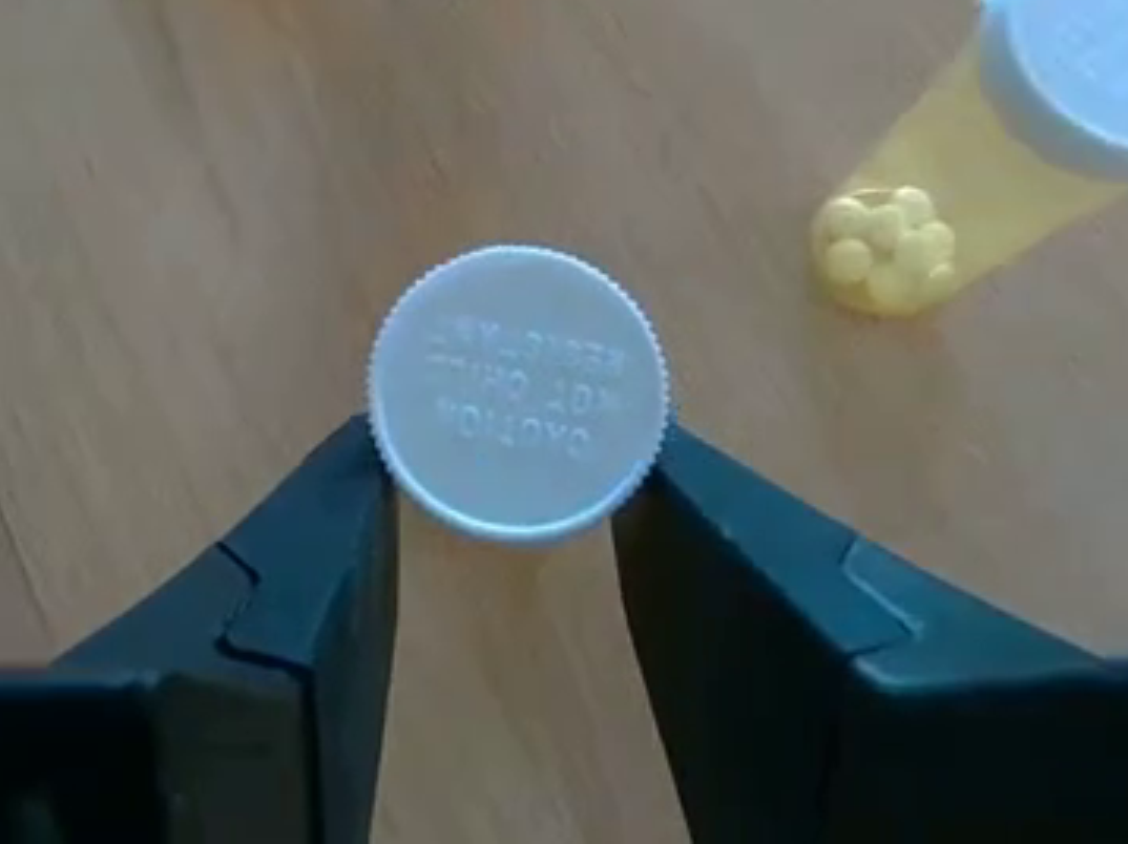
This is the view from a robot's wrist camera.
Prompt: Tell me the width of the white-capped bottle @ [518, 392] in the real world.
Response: roughly 0.027 m

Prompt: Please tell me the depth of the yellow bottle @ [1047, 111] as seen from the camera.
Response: roughly 0.098 m

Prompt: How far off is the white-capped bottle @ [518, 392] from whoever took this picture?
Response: roughly 0.090 m

